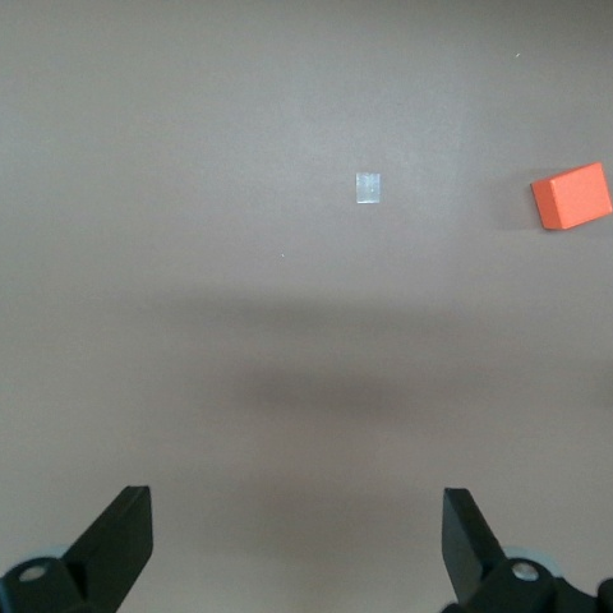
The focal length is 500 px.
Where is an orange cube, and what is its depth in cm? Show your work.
Pixel: (574, 197)
Endpoints: (565, 172), (580, 223)
Size in the image = sqrt((580 - 565)**2 + (223 - 172)**2) = 53 px
Actual size ~ 5.0 cm
Depth = focal length * actual size / size in the image = 500 * 5.0 / 53 = 47.2 cm
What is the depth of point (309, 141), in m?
0.496
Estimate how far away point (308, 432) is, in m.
0.560
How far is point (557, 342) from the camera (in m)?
0.533
